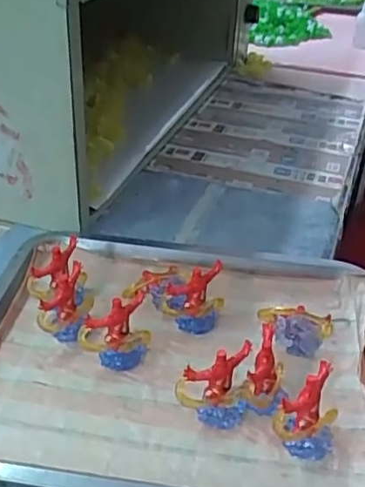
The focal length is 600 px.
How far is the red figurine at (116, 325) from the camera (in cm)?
43.7
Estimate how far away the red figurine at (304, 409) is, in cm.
38.4
